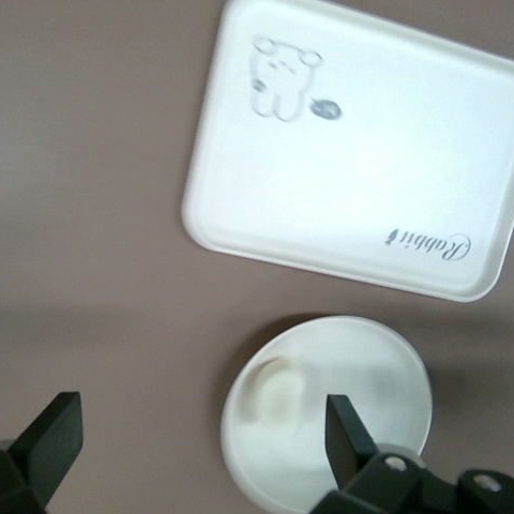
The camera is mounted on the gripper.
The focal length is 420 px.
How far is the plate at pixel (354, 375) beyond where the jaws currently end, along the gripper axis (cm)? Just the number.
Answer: 22.9
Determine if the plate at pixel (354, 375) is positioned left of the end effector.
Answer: No.
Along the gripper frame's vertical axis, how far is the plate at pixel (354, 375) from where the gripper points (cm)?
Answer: down by 6.8
